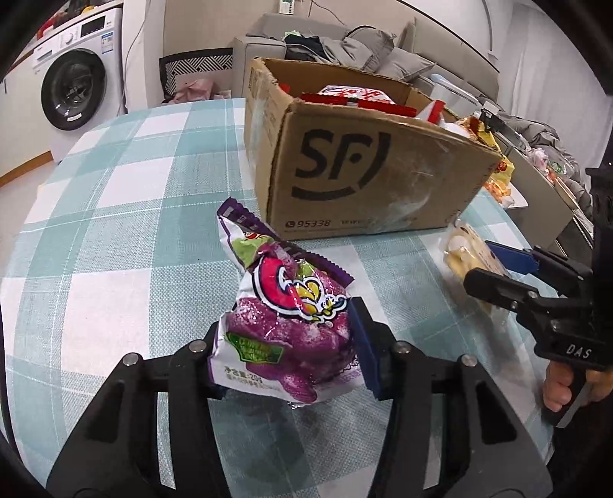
**Question:** Looking at this photo, what's the depth of the glossy crinkled purple bag located at [287, 318], in cm?
**Answer:** 9cm

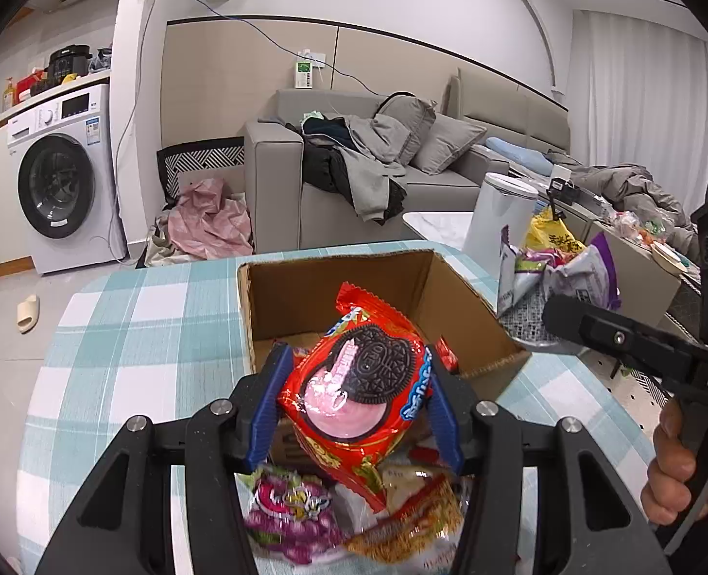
**Question:** Looking at this photo, what's the depth of the red Oreo packet located at [362, 385], in cm?
**Answer:** 10cm

